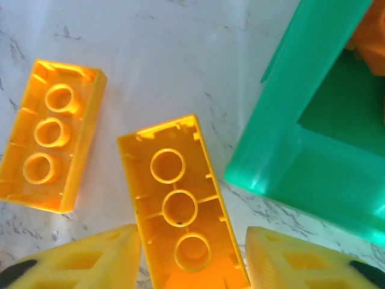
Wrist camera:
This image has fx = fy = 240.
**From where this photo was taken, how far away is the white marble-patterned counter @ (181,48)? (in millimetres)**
Roughly 119 millimetres from the viewpoint.

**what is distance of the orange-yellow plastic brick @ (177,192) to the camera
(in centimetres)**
About 8.0 centimetres from the camera.

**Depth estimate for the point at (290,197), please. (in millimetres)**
It's roughly 72 millimetres from the lens.

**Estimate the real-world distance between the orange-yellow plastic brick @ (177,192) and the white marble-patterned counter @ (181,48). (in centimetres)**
Straight line: 7.6 centimetres.

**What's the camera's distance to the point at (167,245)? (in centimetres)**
Roughly 8.6 centimetres from the viewpoint.

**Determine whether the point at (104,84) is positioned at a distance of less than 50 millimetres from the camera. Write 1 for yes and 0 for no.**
0

